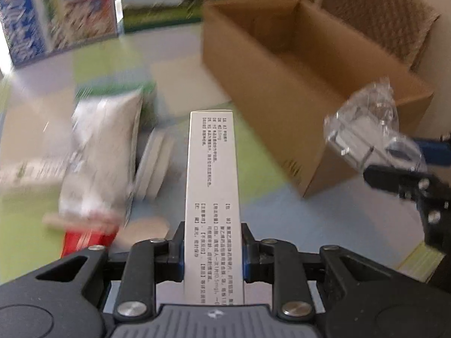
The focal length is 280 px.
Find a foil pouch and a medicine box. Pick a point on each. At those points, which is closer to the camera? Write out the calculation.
Foil pouch: at (103, 154), depth ~ 29.3 cm
Medicine box: at (213, 192), depth ~ 12.7 cm
Comparison: 12.7 < 29.3
Answer: medicine box
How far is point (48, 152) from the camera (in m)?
0.354
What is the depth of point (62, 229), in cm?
28.2
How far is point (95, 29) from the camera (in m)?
0.551
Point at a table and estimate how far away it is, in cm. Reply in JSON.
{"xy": [32, 252], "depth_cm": 25.7}
